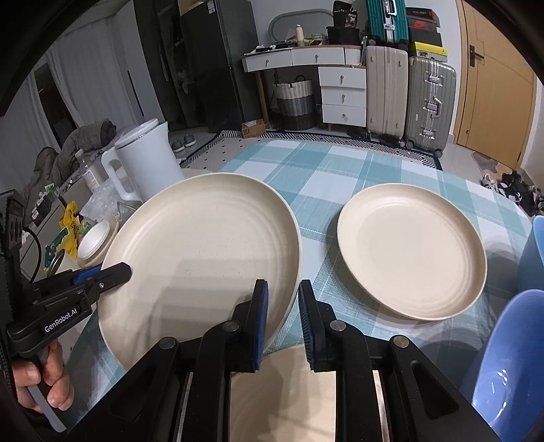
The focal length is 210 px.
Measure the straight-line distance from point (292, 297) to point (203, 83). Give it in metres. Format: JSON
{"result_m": 2.478}
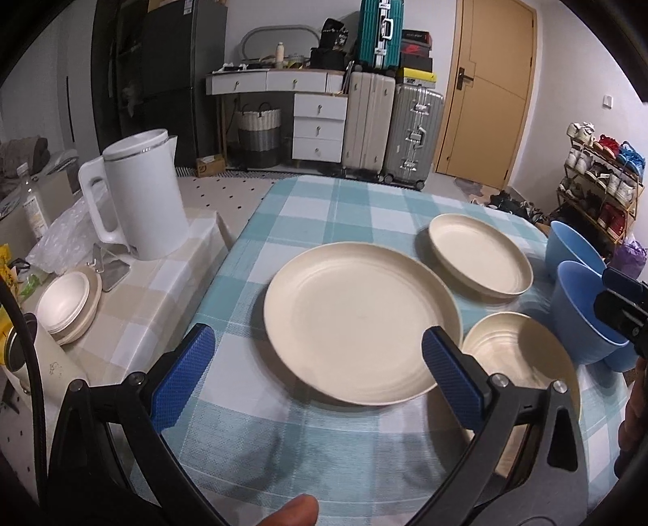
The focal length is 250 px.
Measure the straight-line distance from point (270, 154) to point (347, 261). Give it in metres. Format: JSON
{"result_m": 2.065}
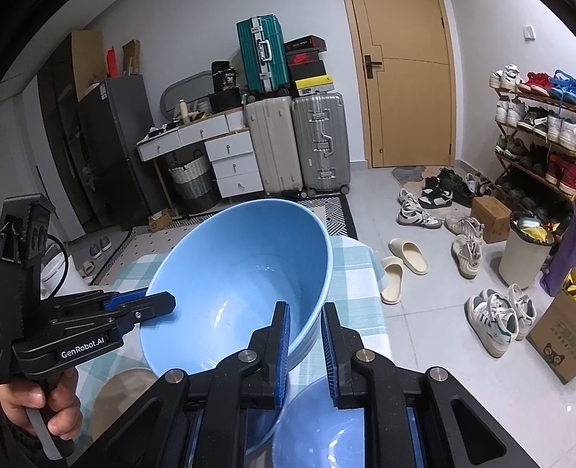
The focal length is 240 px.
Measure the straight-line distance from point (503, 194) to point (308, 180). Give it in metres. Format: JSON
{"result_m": 1.560}
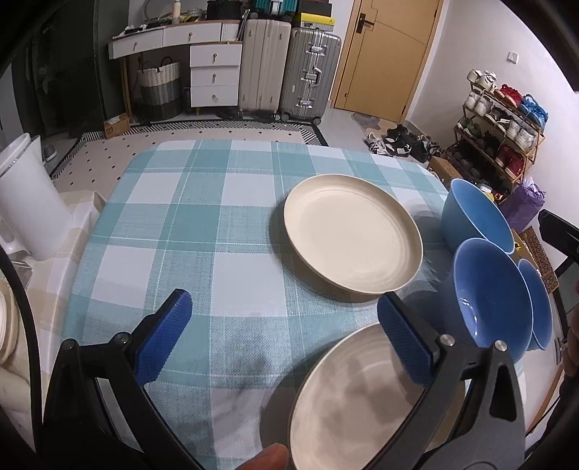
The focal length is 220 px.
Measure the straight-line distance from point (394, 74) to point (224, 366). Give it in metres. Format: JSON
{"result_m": 3.137}
